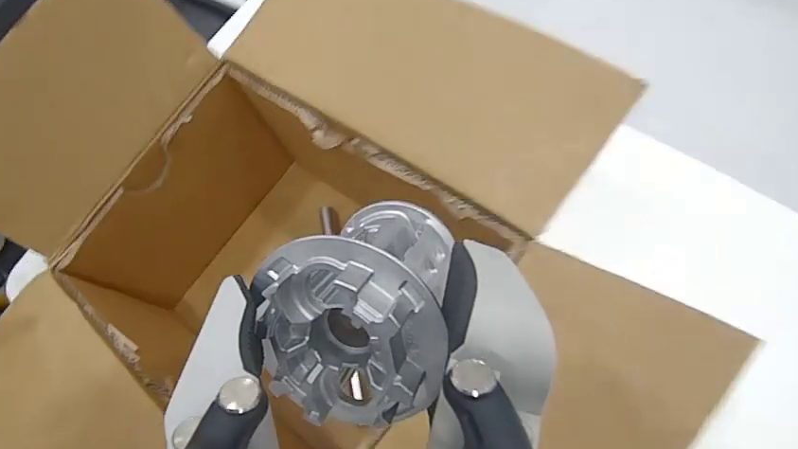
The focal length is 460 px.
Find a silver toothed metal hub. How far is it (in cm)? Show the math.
Pixel: (355, 368)
Edge pixels: (260, 308), (441, 315)
Apparent size = √((441 − 260)² + (315 − 308)²) = 181 px
True size ≈ 4.2 cm
Distance = focal length × true size ÷ apparent size = 460 × 4.2 ÷ 181 = 10.7 cm
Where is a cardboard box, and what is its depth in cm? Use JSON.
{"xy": [157, 167], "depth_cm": 40.0}
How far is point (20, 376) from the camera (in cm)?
33.7
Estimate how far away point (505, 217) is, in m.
0.28
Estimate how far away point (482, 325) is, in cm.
9.0
